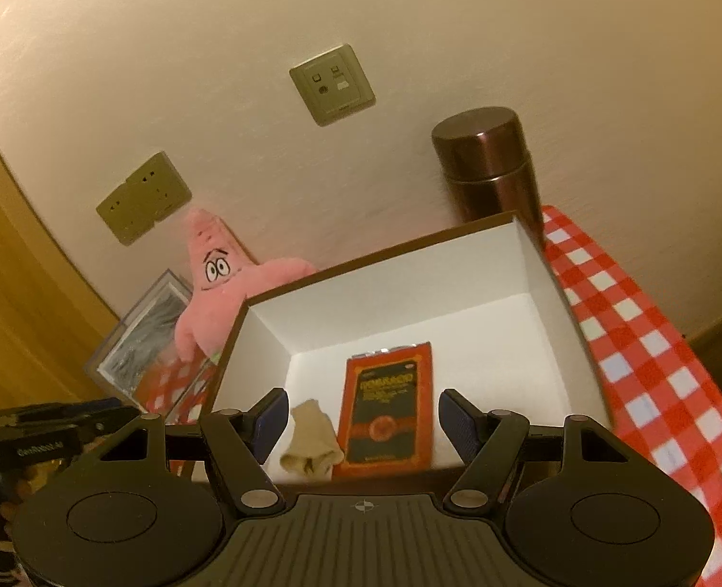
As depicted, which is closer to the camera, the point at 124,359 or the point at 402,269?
the point at 402,269

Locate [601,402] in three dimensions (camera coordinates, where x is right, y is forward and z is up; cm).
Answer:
(14.5, 17.2, -6.4)

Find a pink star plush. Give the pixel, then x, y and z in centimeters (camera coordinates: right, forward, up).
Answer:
[216, 276], at (-20.3, 47.6, 2.6)

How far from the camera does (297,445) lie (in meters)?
0.36

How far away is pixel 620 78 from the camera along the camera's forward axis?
382mm

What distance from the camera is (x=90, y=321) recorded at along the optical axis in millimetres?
524

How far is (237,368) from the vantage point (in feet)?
1.28

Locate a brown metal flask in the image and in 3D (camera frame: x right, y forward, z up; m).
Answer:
(489, 165), at (0.140, 0.357, 0.141)

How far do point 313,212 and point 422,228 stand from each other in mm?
169

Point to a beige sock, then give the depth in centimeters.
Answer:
[312, 438], 36.8 centimeters

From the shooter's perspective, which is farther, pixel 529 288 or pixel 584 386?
pixel 529 288

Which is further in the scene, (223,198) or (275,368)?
(223,198)

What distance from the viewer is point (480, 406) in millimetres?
327

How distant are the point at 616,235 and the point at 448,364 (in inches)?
18.79

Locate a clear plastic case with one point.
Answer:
(140, 347)

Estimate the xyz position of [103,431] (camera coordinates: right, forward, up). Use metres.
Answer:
(-0.183, 0.191, -0.095)

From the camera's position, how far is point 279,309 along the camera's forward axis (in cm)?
44.6

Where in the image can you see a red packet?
[389,410]

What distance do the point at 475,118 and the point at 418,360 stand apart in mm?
295

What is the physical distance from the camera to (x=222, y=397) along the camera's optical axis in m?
0.35

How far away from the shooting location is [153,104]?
0.39 m

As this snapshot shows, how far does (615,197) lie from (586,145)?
127 mm
